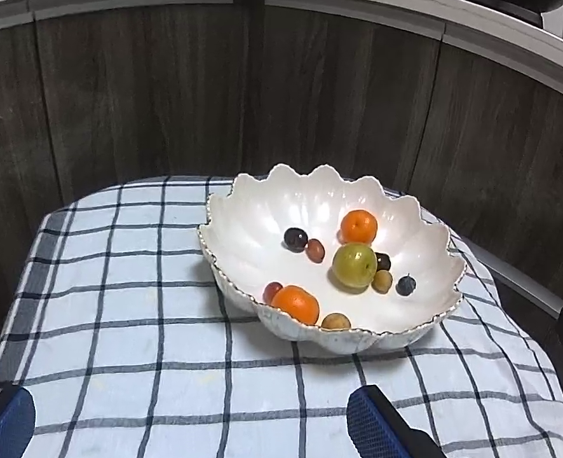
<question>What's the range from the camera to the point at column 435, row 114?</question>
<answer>Approx. 60.0 cm</answer>
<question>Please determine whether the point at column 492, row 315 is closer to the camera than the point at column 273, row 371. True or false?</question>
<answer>False</answer>
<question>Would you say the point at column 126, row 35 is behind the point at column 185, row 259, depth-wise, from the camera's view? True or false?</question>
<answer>True</answer>
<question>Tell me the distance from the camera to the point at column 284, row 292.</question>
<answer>Approx. 34.7 cm</answer>
